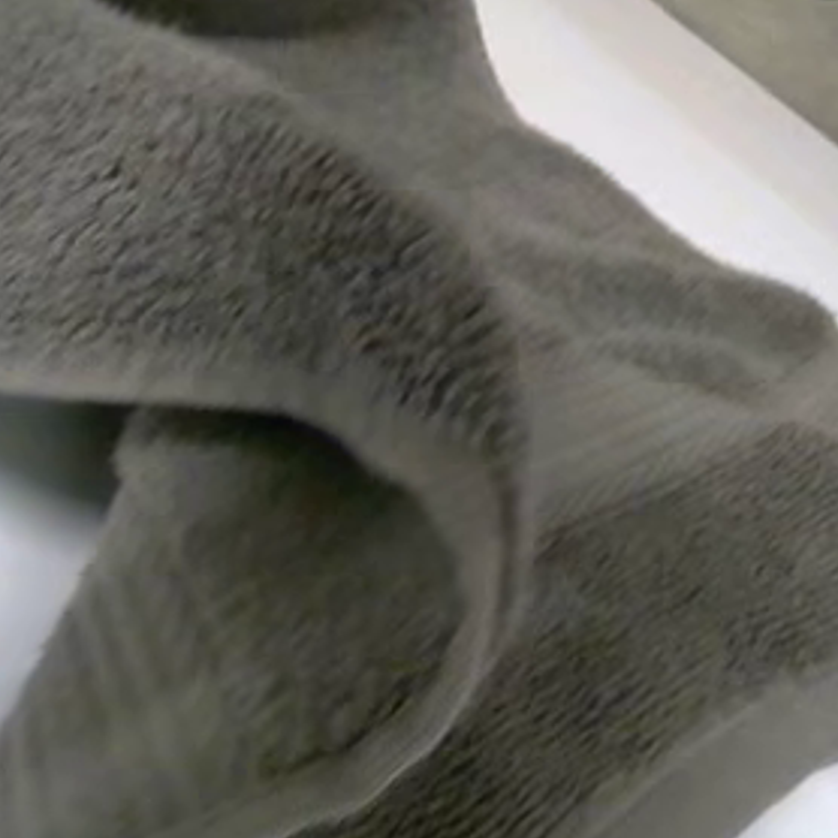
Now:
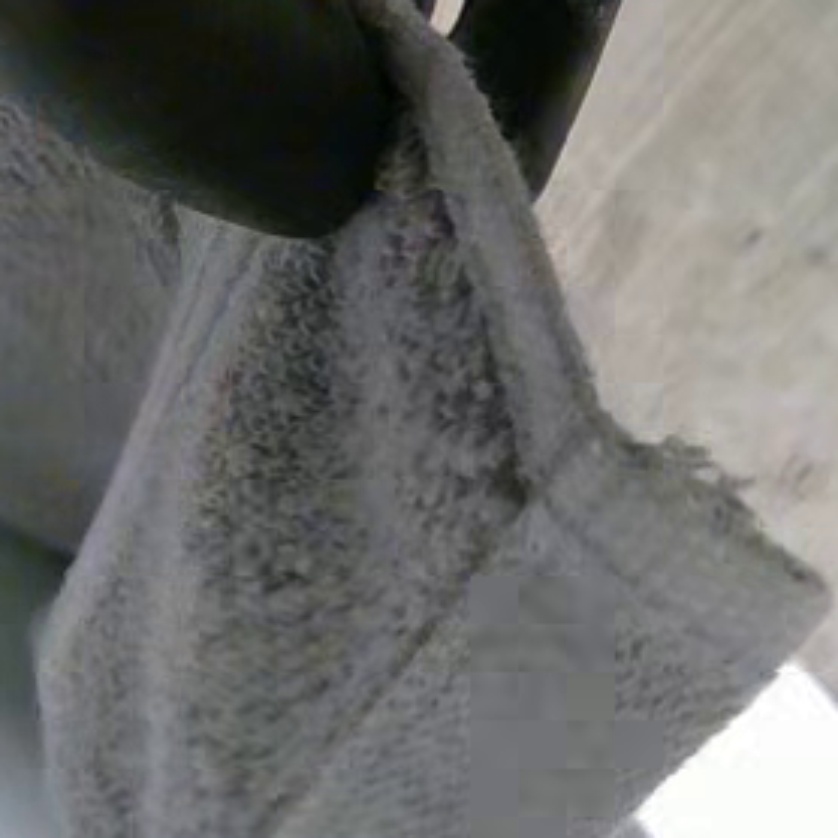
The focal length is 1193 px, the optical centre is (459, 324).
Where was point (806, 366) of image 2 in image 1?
out of view
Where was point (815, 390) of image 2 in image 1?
out of view
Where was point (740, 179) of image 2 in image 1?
out of view
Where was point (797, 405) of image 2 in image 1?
out of view
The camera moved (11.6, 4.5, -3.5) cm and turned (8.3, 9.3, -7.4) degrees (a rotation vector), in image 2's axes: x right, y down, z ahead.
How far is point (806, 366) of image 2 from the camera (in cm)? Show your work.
In image 1: out of view, so can't triangulate
Depth by eye ≈ 65.5 cm
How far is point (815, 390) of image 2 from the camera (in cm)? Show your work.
In image 1: out of view, so can't triangulate
Depth by eye ≈ 65.0 cm
